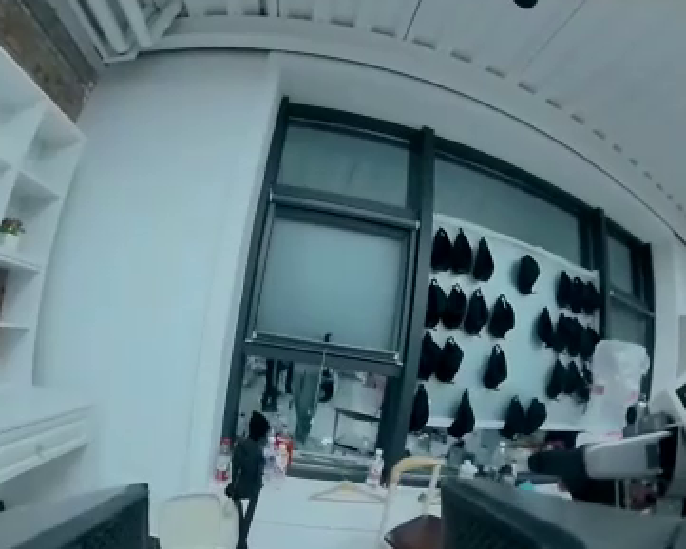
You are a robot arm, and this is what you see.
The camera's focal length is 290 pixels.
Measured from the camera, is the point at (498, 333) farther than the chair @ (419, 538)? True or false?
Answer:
true
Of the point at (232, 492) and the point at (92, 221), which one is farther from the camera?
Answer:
the point at (92, 221)
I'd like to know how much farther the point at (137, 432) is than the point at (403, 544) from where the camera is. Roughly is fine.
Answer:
14 centimetres
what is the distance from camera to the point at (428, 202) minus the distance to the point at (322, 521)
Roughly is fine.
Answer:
77 centimetres
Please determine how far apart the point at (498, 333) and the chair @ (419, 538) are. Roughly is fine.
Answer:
129 centimetres
